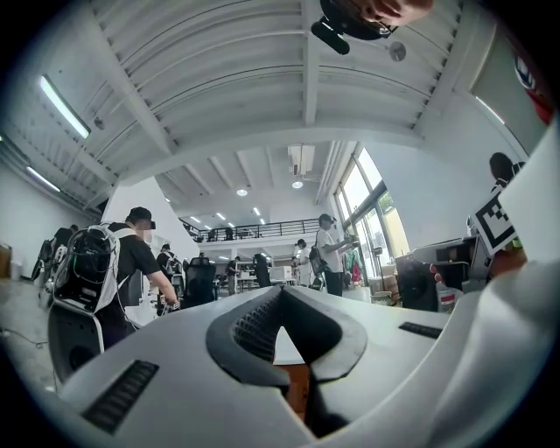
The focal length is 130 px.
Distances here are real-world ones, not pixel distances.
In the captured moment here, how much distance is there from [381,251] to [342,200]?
438.1 cm

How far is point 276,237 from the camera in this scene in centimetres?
717.7

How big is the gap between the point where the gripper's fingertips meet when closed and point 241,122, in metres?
1.984

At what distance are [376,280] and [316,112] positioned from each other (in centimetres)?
336.1

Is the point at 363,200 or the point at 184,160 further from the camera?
the point at 363,200

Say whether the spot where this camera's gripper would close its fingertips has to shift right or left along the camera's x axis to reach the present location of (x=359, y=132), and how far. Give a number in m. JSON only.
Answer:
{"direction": "right", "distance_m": 1.038}

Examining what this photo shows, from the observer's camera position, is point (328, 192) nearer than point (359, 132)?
No

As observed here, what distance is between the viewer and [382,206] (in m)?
3.356

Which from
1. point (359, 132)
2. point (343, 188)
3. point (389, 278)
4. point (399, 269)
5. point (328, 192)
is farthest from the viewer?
point (328, 192)

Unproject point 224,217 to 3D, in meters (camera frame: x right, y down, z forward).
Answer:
(-3.205, -0.260, 7.258)

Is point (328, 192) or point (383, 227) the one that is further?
point (328, 192)

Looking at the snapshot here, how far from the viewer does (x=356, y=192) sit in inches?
186.90

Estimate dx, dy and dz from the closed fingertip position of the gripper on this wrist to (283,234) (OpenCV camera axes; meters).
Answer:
(0.189, 0.619, 7.183)

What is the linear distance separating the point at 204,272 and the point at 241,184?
22.177 ft

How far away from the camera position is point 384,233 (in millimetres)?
3228

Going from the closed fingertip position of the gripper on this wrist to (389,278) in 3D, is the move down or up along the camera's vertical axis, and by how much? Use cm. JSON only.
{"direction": "down", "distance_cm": 117.2}

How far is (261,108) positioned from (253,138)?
0.395 metres

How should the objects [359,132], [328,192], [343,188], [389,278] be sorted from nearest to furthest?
[359,132], [389,278], [343,188], [328,192]

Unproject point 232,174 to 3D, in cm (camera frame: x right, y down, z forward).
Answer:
(-273.5, -270.5, 706.9)

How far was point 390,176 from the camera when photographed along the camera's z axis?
2.436 metres

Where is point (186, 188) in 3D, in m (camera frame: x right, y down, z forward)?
(-5.747, -2.057, 7.040)

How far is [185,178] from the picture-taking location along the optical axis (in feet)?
20.701

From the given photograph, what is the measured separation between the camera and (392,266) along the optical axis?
2.411 m

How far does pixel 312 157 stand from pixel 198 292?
237.21 inches

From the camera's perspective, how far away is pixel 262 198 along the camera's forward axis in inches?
302.18

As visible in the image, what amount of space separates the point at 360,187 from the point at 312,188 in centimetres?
357.8

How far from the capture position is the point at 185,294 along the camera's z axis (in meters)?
1.687
